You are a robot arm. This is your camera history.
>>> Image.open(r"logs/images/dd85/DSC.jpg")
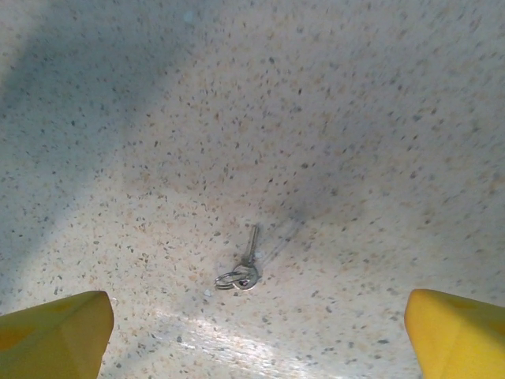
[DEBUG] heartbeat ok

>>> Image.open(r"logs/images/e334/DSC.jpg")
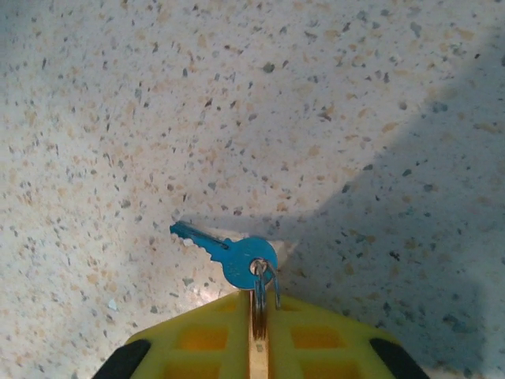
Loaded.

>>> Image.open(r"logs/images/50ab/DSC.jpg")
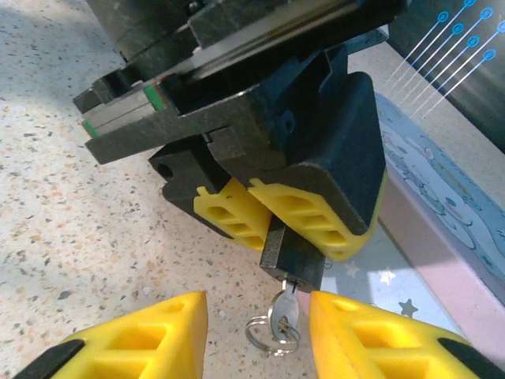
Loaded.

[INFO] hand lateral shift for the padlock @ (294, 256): 1.3 centimetres right
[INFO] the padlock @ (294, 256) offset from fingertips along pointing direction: 1.7 centimetres
